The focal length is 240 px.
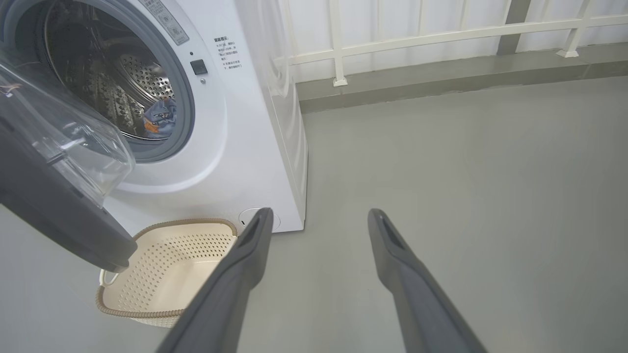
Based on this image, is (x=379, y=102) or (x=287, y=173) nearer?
(x=287, y=173)

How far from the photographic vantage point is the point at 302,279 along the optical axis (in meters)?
0.602

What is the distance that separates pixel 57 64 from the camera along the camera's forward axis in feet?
1.512

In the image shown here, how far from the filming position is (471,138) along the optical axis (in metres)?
0.897

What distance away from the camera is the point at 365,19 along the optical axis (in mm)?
1127

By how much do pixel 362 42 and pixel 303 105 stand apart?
43.1 centimetres

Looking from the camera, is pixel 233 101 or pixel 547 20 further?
pixel 547 20

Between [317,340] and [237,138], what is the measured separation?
17.47 inches

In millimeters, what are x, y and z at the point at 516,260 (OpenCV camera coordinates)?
(472, 147, 546)

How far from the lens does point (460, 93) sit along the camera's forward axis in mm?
1157

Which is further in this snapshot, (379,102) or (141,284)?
(379,102)

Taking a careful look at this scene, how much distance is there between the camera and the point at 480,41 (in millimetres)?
1231

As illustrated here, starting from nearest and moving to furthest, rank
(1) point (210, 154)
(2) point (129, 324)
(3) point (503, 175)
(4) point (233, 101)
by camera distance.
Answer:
1. (4) point (233, 101)
2. (1) point (210, 154)
3. (2) point (129, 324)
4. (3) point (503, 175)

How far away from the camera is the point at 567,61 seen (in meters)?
1.088

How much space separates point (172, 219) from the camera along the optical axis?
2.127ft

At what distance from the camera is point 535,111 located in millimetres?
958

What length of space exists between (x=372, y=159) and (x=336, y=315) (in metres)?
0.575

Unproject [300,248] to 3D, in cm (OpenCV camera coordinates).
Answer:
(-3.7, 14.3, 66.8)

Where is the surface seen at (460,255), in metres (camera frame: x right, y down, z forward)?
(0.358, 0.143, 0.578)

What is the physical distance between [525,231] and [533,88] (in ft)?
3.075

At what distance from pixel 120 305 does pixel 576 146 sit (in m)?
1.419

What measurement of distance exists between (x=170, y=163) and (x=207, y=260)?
29.8cm

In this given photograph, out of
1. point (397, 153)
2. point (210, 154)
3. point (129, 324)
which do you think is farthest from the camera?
point (397, 153)
